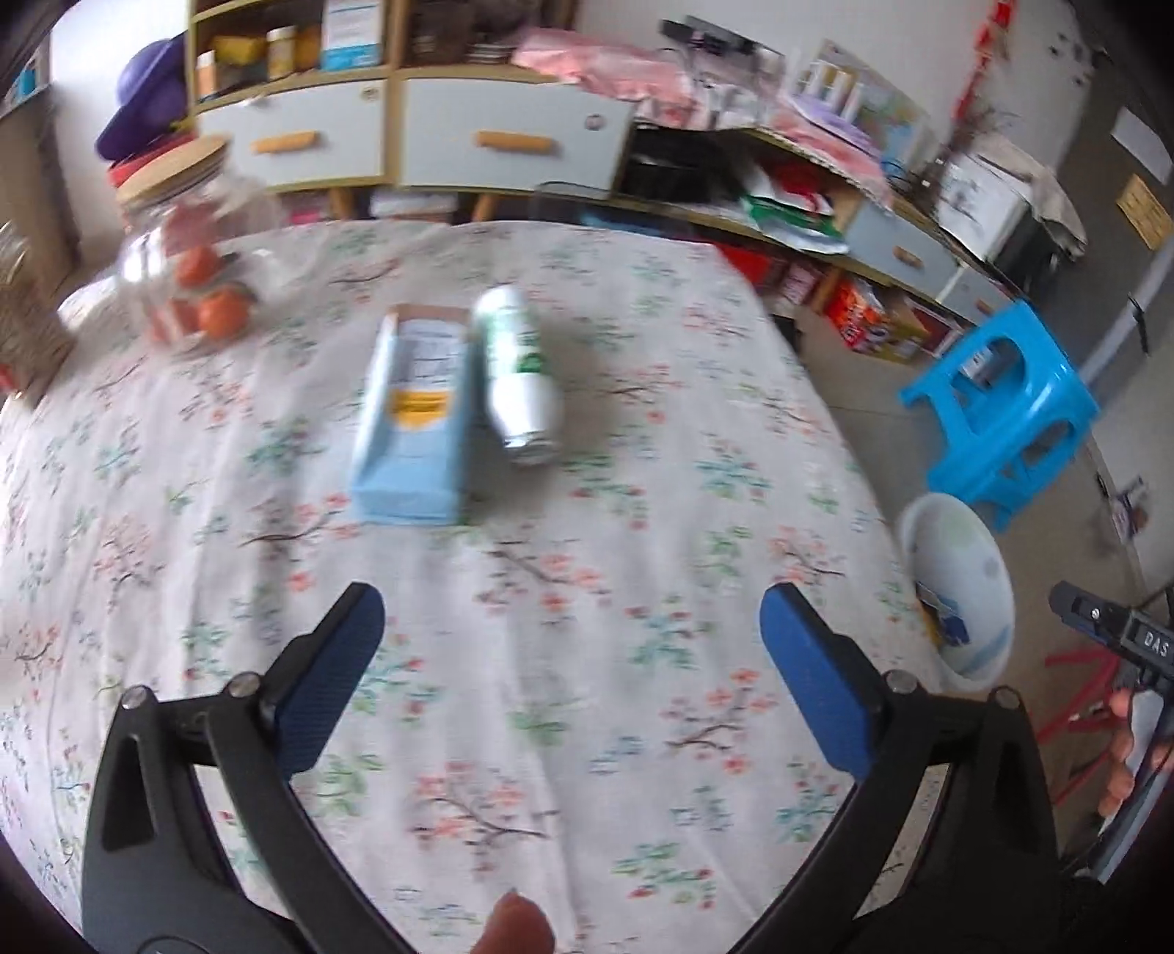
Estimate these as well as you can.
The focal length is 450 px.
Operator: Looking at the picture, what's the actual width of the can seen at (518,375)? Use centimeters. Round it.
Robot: Probably around 3cm.
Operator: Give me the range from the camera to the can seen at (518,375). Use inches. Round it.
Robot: It's about 9in away.
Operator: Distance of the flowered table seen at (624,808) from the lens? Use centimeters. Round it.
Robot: 15cm or so.
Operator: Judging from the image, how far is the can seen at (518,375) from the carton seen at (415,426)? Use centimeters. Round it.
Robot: Close to 6cm.
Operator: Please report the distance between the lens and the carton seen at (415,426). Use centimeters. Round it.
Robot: It's roughly 19cm from the lens.
